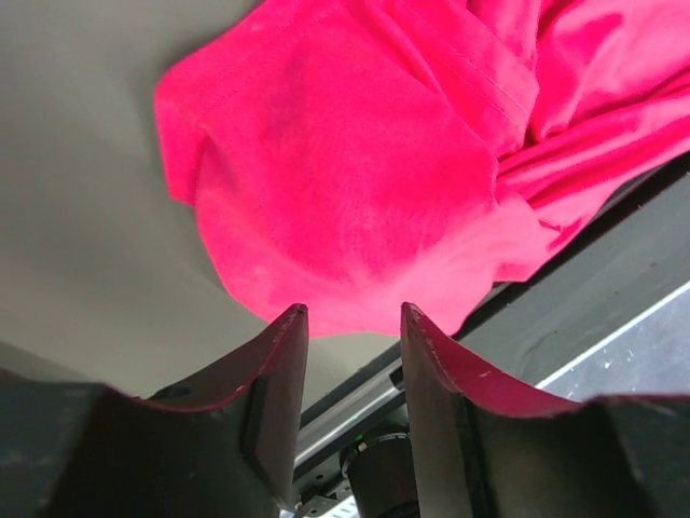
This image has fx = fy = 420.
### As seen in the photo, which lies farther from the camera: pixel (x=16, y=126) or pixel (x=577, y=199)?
Pixel (x=577, y=199), it's more distant.

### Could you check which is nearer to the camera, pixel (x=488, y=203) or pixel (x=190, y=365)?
That's pixel (x=488, y=203).

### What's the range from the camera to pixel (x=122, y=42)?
About 15.5 centimetres from the camera.

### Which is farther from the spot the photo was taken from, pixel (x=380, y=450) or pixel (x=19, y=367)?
Pixel (x=380, y=450).

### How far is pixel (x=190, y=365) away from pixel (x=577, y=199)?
Estimated: 24.1 centimetres.

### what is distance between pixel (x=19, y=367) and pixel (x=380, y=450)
It comes to 24.2 centimetres.

